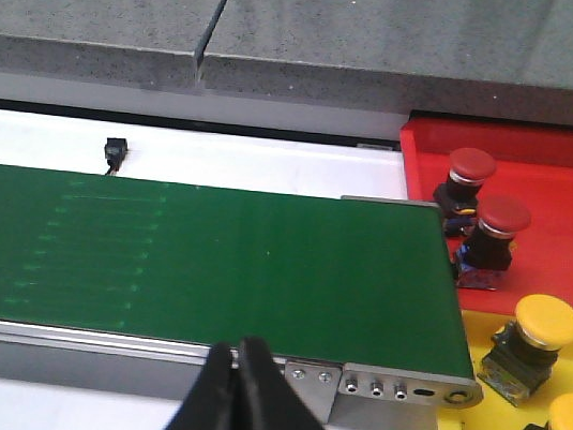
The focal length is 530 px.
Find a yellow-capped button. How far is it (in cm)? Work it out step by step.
Position in the image: (548, 321)
Opposite edges: (546, 295), (546, 350)
Size in the image = 350 - 295 = 55 px
True size ≈ 3.6 cm
Depth = focal length × true size / size in the image = 530 × 3.6 / 55 = 34.7 cm
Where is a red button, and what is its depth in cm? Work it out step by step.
Position in the image: (472, 164)
Opposite edges: (451, 164), (495, 164)
Size in the image = 495 - 451 = 44 px
True size ≈ 3.5 cm
Depth = focal length × true size / size in the image = 530 × 3.5 / 44 = 42.2 cm
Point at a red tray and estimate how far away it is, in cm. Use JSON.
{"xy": [537, 159], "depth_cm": 55.1}
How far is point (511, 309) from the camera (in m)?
0.42
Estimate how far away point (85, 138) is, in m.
0.58
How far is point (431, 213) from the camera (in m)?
0.40
